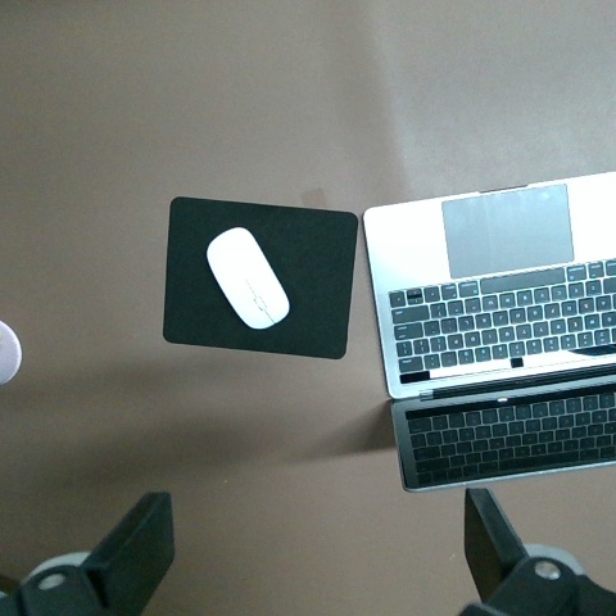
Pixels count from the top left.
How far would my fingertips travel in a straight line to get to the laptop at (515, 275)?
(A) 129.7 cm (B) 43.0 cm (C) 74.7 cm (D) 24.8 cm
Answer: (B) 43.0 cm
